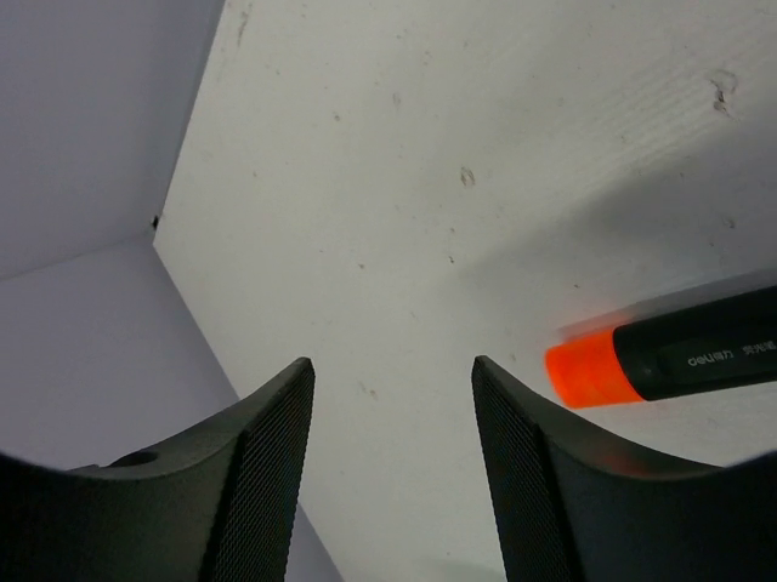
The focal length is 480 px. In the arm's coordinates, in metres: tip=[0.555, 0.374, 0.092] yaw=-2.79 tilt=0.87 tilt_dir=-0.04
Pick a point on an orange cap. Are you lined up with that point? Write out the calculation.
Orange cap: pixel (586, 375)
Where the gripper would land, going straight down: (529, 276)
Error right in the picture ≈ 0.037 m
Error up in the picture ≈ -0.019 m
Picture right, in the arm's axes = (cos(yaw), sin(yaw)) = (cos(-2.79), sin(-2.79)) = (-0.939, -0.344)
Picture up, in the arm's axes = (-sin(yaw), cos(yaw)) = (0.344, -0.939)
Move = error right × picture right + error up × picture up = 0.037 × (-0.939, -0.344) + (-0.019) × (0.344, -0.939) = (-0.041, 0.005) m
Goal = tip + move = (0.555, 0.374) + (-0.041, 0.005) = (0.514, 0.379) m
Length of the move = √((-0.041)² + 0.005²) = 0.041 m
Lined up (within 0.02 m)? 0.041 ≥ 0.02, so no
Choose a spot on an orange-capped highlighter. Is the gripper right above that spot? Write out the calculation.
Orange-capped highlighter: pixel (710, 346)
Where the gripper would land, going straight down: (529, 276)
Error right in the picture ≈ 0.068 m
Error up in the picture ≈ 0.010 m (measured parallel to the ground, though from here the point appears below the landing spot)
Picture right, in the arm's axes = (cos(yaw), sin(yaw)) = (cos(-2.79), sin(-2.79)) = (-0.939, -0.344)
Picture up, in the arm's axes = (-sin(yaw), cos(yaw)) = (0.344, -0.939)
Move = error right × picture right + error up × picture up = 0.068 × (-0.939, -0.344) + 0.010 × (0.344, -0.939) = (-0.060, -0.033) m
Goal = tip + move = (0.555, 0.374) + (-0.060, -0.033) = (0.495, 0.341) m
Length of the move = √((-0.060)² + (-0.033)²) = 0.068 m
Lined up (within 0.02 m)? 0.068 ≥ 0.02, so no
